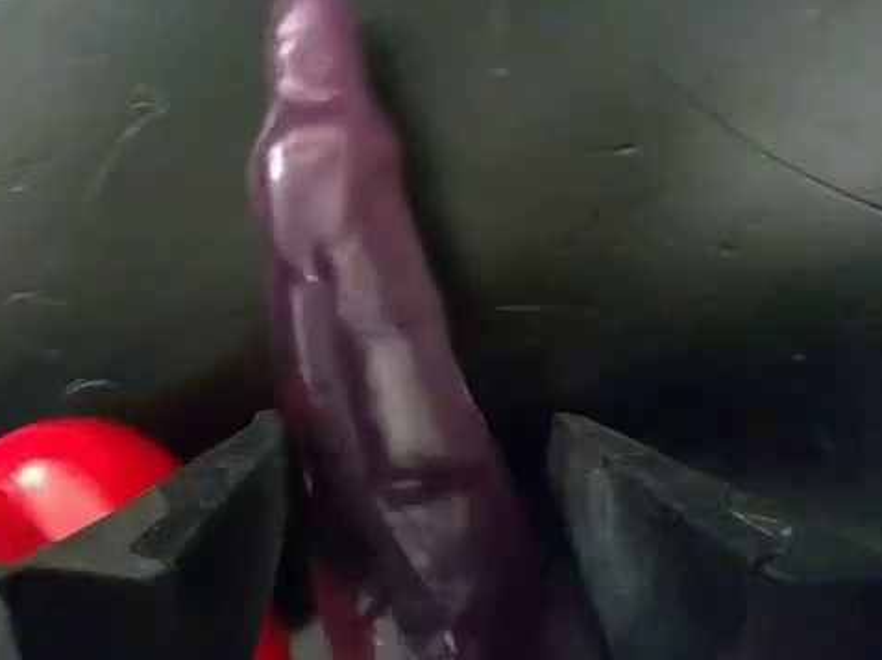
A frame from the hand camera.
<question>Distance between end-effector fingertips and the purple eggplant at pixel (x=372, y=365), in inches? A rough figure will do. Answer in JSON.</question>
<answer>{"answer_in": 1}</answer>
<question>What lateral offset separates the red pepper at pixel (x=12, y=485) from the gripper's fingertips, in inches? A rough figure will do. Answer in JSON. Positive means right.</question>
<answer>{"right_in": -3}</answer>
